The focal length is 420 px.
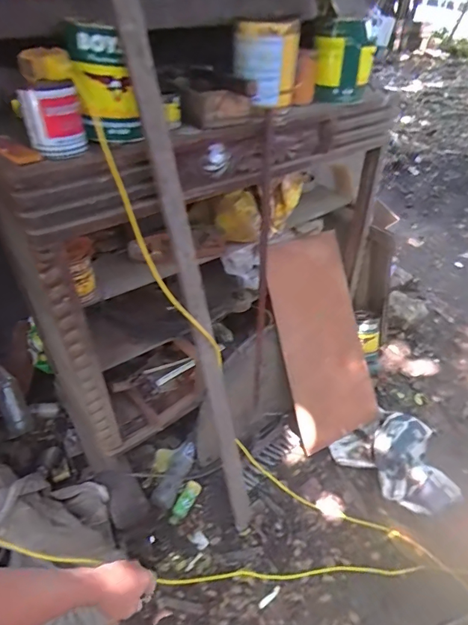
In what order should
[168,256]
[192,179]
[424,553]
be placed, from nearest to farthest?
[192,179] → [168,256] → [424,553]

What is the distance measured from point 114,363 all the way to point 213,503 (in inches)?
23.26

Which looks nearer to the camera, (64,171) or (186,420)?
(64,171)

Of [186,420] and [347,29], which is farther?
[186,420]

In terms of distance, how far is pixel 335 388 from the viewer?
5.209ft

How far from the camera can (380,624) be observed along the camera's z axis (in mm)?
1185

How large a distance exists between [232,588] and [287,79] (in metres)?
1.38

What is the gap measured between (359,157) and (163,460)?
128.2cm

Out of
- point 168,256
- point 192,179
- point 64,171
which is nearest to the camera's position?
point 64,171

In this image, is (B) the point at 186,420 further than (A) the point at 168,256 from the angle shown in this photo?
Yes

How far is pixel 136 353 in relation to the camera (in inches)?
49.97

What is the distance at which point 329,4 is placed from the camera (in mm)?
979

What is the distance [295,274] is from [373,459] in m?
0.73

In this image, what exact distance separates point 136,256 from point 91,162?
39.5 cm

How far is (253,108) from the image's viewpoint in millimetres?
975

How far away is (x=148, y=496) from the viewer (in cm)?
134.3

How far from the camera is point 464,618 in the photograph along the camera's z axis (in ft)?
3.90

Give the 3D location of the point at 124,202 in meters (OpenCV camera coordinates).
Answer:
(-0.227, -0.228, 0.861)

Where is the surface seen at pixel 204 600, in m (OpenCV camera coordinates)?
(-0.083, 0.819, 1.188)

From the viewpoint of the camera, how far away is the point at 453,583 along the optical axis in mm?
1259

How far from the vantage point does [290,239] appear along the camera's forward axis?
4.695ft

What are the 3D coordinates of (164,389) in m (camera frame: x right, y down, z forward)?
(-0.234, 0.261, 1.404)

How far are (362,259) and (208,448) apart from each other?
35.65 inches
